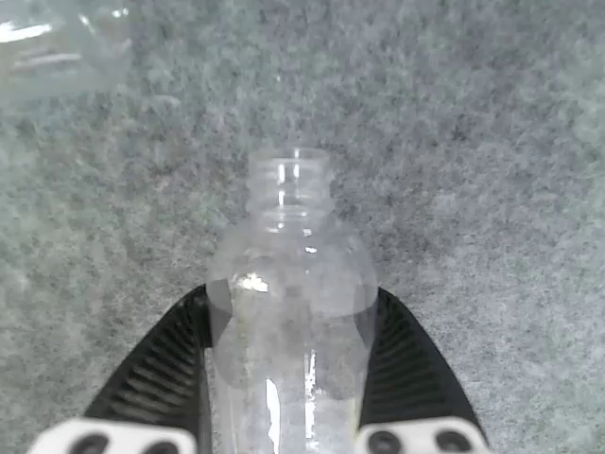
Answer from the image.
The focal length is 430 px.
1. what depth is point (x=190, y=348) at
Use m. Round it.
0.10 m
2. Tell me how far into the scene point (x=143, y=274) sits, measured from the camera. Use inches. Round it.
5 in
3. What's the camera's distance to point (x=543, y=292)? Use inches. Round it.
6 in
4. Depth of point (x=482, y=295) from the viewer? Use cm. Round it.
15 cm
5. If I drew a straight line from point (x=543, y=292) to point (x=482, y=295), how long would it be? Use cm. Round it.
2 cm
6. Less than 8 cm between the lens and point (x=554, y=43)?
no
